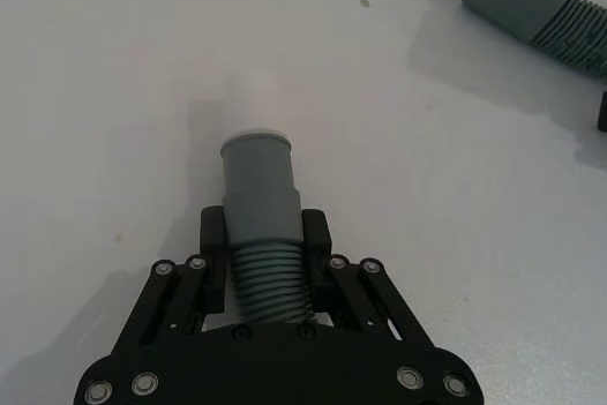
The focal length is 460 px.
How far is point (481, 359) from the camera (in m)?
0.15
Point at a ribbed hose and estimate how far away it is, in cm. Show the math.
Pixel: (270, 286)
Edge pixels: (236, 290), (303, 278)
Size in the image = √((303 − 236)² + (290 − 278)²) = 68 px
True size ≈ 2.1 cm
Depth = focal length × true size / size in the image = 460 × 2.1 / 68 = 14.2 cm
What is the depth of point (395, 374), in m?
0.09
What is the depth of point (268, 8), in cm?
20.3
